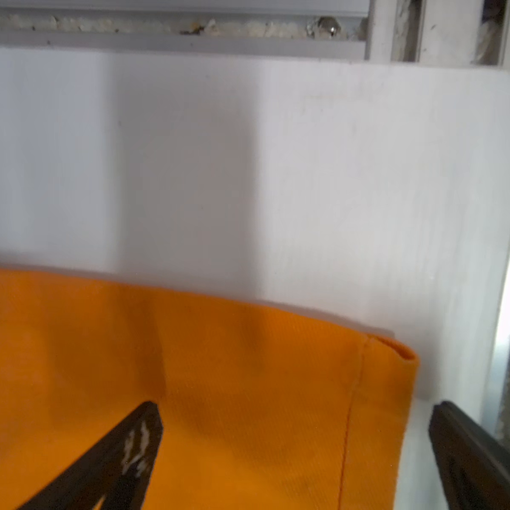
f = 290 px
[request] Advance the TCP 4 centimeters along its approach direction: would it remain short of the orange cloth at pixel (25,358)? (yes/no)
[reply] no
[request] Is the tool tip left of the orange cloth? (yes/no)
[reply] no
